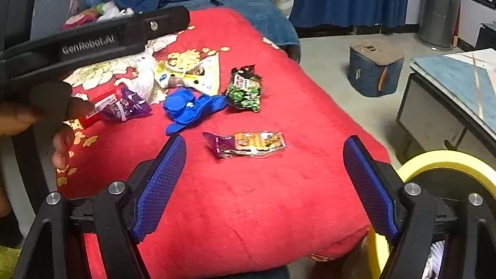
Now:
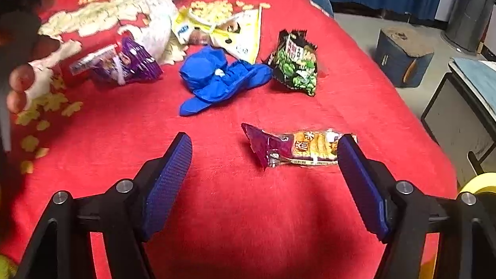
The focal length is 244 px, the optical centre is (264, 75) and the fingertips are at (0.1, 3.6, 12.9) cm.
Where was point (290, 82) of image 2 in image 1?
[239, 105]
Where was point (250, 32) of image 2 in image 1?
[211, 73]
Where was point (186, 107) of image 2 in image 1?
[169, 129]
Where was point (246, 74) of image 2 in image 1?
[205, 102]
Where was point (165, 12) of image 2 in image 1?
[148, 66]
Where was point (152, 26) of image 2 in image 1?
[140, 77]
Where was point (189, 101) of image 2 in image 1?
[171, 125]
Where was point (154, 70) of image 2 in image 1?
[146, 108]
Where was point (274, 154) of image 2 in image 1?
[225, 149]
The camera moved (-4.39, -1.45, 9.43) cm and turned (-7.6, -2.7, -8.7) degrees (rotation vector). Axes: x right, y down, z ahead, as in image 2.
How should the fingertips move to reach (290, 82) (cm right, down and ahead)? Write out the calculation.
Match in image 1: (239, 105)
Lens distortion: small
Corrected for the turn = (239, 105) rotated by (7.6, 2.7, 8.7) degrees = (249, 69)
Shift in x = 249 − 290 = -41 px
Pixels from centre = 249 − 264 = -15 px
Depth = (focal length × move right − pixels from centre × move ahead) / shift = (244 × (-4.39) − (-15) × 9.43) / (-41) = (-1071.16 − (-141.45)) / (-41) = -929.71 / (-41) = 22.7 cm
Right of the camera = (x − centre x) × depth / focal length = (290 − 264) × 22.7 / 244 = 2.4 cm
Down from the camera = (y − centre y) × depth / focal length = (82 − 75) × 22.7 / 244 = 0.7 cm
From the fingertips = (right, down, depth) − fingertips = (2.4, 0.7, 22.7) − (0.1, 3.6, 12.9) = (2.3, -2.9, 9.8) cm
Would closing now pinch that exact spot? no
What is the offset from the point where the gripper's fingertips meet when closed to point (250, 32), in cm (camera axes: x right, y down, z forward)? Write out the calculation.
Match in image 1: (211, 73)
Lens distortion: too large to triangulate
Depth by eye ≈ 28.2 cm
Right of the camera = (x − centre x) × depth / focal length = (250 − 264) × 28.2 / 244 = -1.6 cm
Down from the camera = (y − centre y) × depth / focal length = (32 − 75) × 28.2 / 244 = -5.0 cm
From the fingertips = (right, down, depth) − fingertips = (-1.6, -5.0, 28.2) − (0.1, 3.6, 12.9) = (-1.7, -8.6, 15.3) cm
Would closing now pinch that exact spot? no
